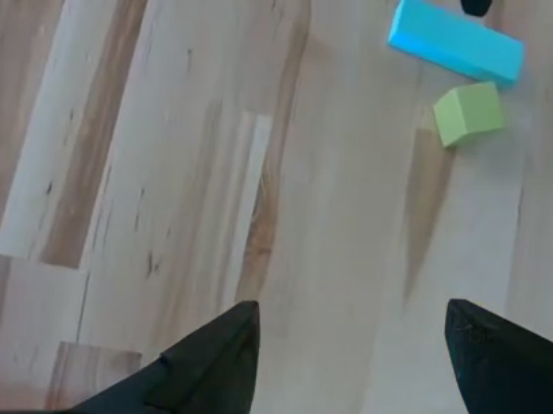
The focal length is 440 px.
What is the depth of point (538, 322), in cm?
30.3
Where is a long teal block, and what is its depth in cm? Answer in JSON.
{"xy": [433, 34], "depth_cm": 28.7}
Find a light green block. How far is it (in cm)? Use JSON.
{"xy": [467, 109], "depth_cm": 27.0}
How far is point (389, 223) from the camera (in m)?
0.286
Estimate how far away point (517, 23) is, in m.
0.321
